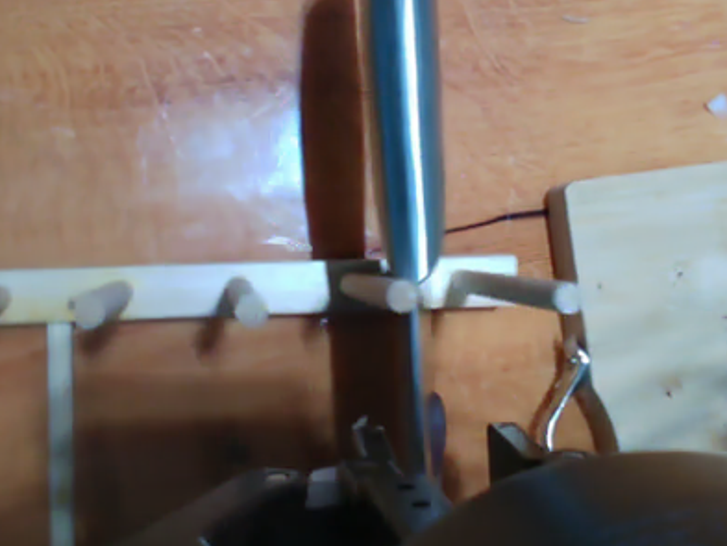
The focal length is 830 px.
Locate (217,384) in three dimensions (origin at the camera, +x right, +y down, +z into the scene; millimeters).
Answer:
(-57, 43, 321)

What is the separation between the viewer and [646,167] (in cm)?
35.3

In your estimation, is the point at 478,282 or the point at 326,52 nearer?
the point at 478,282

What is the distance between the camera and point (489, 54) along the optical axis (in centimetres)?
34.2

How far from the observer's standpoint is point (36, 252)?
0.310 meters

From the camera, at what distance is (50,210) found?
31.1 centimetres

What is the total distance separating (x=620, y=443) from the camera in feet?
1.085

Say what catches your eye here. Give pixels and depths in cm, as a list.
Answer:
- shiny metal blade [404,104]: 23.1 cm

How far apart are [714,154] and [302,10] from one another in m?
0.179

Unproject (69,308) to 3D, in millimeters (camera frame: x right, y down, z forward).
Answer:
(-108, 13, 301)

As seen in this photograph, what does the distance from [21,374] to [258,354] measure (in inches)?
3.53

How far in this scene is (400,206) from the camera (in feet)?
0.768

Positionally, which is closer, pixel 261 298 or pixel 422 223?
pixel 422 223

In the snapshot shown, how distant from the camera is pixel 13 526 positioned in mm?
307

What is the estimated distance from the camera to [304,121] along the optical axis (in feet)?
1.078

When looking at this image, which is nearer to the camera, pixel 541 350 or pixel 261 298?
pixel 261 298

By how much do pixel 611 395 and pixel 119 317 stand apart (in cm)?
18.9
